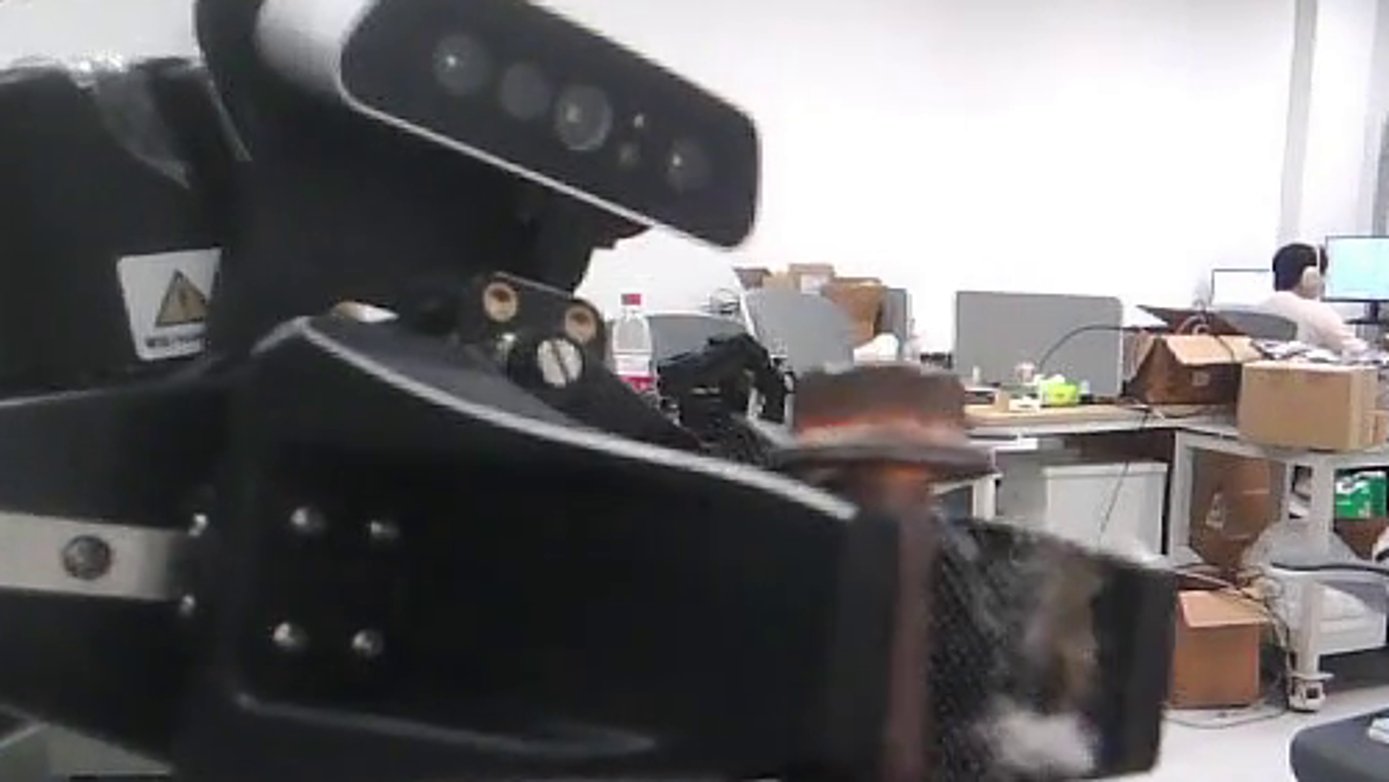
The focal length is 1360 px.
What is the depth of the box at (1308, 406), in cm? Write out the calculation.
Physical span: about 33.4 cm
Edges: (1240, 406), (1373, 406)
Span in pixels = 1373 - 1240 = 133 px
Depth = focal length * physical span / span in pixels = 1360 * 33.4 / 133 = 341.5 cm
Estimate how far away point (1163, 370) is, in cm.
378.2
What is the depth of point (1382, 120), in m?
4.939
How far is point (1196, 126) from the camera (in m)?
4.793
